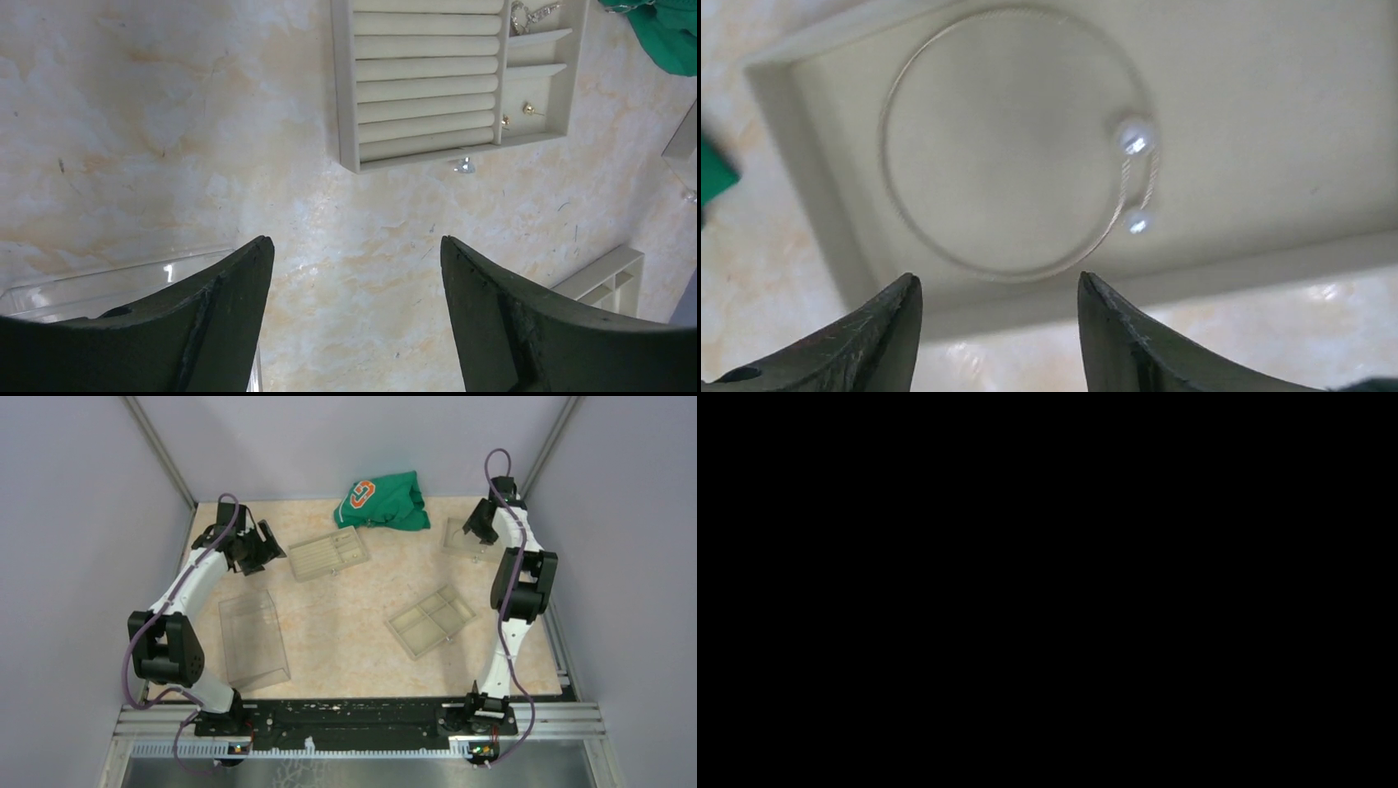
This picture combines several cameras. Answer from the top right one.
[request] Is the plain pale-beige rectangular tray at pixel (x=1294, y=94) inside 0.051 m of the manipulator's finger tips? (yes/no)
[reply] No.
